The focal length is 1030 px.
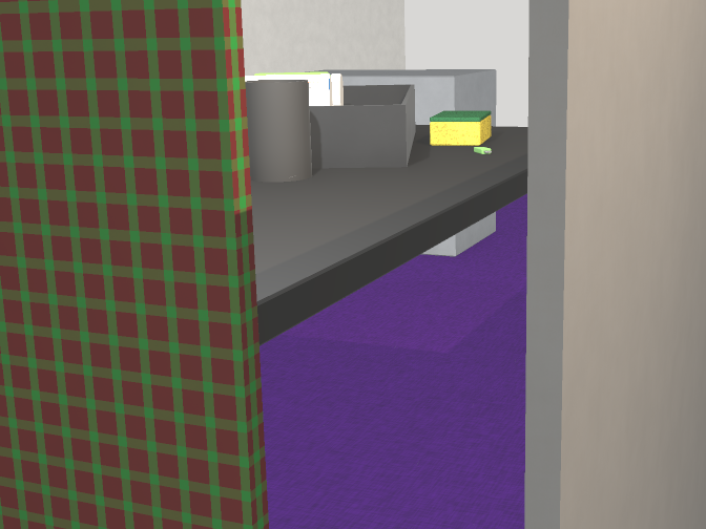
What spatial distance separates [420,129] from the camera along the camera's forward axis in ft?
5.499

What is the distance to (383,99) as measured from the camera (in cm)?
162.8

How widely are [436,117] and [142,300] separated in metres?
0.868

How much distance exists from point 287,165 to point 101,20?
546mm

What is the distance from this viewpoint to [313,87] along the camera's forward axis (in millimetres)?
1381

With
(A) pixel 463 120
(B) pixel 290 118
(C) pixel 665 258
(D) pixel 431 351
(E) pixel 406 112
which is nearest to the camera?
(C) pixel 665 258

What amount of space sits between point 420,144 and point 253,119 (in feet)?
1.258

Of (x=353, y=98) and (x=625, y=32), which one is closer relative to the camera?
(x=625, y=32)

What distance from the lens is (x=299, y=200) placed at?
1036 mm

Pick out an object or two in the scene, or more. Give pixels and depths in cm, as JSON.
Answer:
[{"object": "sponge", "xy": [460, 128], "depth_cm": 144.0}, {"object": "mug", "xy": [278, 129], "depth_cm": 115.0}]

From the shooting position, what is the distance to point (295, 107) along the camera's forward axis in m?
1.152

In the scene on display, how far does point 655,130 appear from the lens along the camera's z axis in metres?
0.760

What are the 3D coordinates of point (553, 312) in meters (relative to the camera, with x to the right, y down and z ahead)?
(0.105, 0.025, 0.539)

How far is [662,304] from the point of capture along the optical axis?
0.857m

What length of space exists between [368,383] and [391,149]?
1347 mm

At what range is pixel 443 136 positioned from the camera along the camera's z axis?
1.449 metres

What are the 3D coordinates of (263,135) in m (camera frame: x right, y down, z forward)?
(-0.100, -0.143, 1.154)

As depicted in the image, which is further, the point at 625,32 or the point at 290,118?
the point at 290,118
